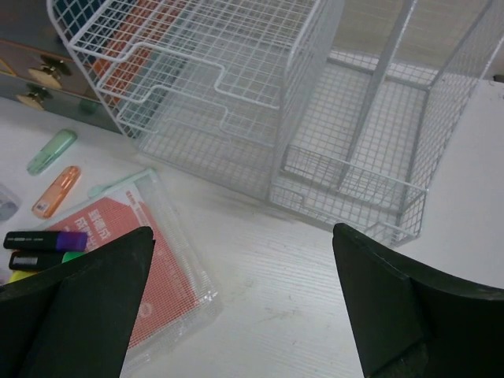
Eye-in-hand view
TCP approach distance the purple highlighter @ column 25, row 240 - 13cm
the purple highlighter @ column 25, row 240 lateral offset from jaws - left 30cm
